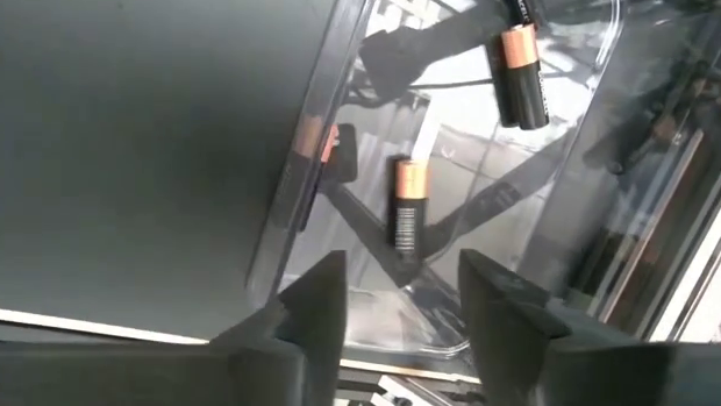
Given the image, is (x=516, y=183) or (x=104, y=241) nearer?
(x=104, y=241)

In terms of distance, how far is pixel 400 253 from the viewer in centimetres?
20.0

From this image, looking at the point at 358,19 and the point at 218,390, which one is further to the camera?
the point at 358,19

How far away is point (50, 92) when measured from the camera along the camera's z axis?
137mm

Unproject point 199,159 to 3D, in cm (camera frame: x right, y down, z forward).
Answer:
(-6.8, -1.8, 15.9)

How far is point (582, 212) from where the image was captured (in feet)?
0.745

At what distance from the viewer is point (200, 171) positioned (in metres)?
0.160

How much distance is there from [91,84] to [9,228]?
6.5 centimetres

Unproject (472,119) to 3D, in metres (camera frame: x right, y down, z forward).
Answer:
(0.057, -0.042, 0.191)

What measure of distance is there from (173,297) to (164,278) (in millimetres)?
10

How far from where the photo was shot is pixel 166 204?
159 mm

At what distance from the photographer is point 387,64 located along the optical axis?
0.560 feet

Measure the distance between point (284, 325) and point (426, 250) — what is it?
14.9 cm

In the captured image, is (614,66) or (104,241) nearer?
(104,241)

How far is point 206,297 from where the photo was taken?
0.176 meters

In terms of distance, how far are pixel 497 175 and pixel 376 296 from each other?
9.2 centimetres

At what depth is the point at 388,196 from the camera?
0.620ft

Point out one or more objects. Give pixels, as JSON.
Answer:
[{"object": "clear bin", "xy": [544, 177]}]
